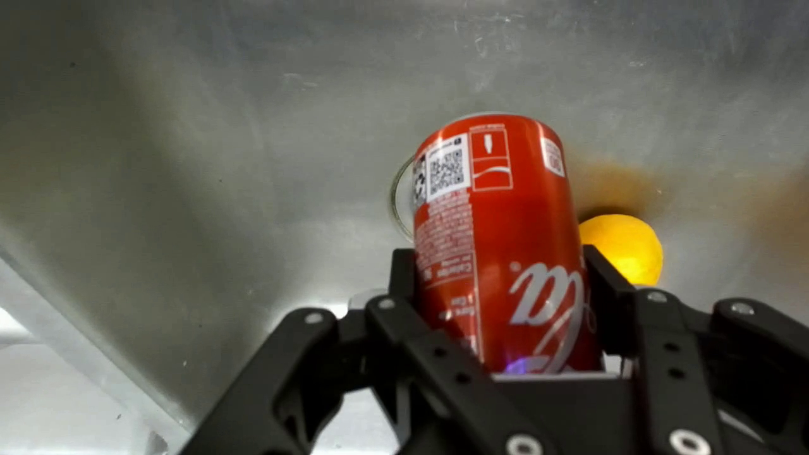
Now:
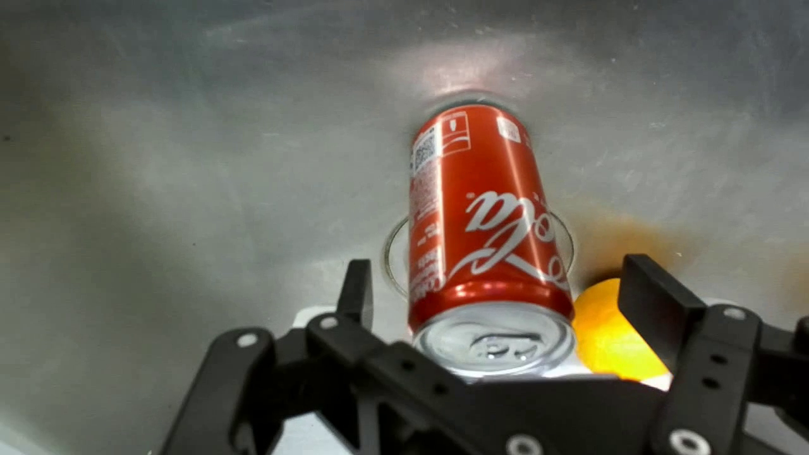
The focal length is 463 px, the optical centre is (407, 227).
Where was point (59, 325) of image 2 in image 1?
[113, 234]
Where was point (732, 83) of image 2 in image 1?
[701, 24]
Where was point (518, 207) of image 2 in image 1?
moved
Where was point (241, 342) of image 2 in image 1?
on the gripper
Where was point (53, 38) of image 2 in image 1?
out of view
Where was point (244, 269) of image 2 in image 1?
[264, 207]
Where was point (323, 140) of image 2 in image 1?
[339, 80]
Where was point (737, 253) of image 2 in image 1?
[710, 190]
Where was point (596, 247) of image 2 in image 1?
[584, 185]
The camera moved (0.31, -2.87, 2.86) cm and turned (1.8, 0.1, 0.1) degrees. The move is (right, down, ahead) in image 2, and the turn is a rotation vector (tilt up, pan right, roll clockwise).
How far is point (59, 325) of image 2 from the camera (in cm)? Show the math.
In image 1: (113, 234)
Lens distortion: small
With the camera's turn undone = (113, 234) rotated by (-1.8, -0.1, -0.1) degrees = (112, 249)
Parallax in y = 249 - 325 = -76 px
Pixels from centre = 249 - 227 = 22 px
Depth = (focal length * move down - pixels from centre * move ahead) / parallax = (463 * (-2.87) - 22 * 2.86) / (-76) = (-1328.81 - 62.92) / (-76) = -1391.73 / (-76) = 18.3 cm
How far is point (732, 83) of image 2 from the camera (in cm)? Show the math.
In image 1: (701, 24)
Lens distortion: small
With the camera's turn undone = (701, 24) rotated by (-1.8, -0.1, -0.1) degrees = (696, 41)
Parallax in y = 41 - 83 = -42 px
Pixels from centre = 41 - 227 = -186 px
Depth = (focal length * move down - pixels from centre * move ahead) / parallax = (463 * (-2.87) - (-186) * 2.86) / (-42) = (-1328.81 - (-531.96)) / (-42) = -796.85 / (-42) = 19.0 cm
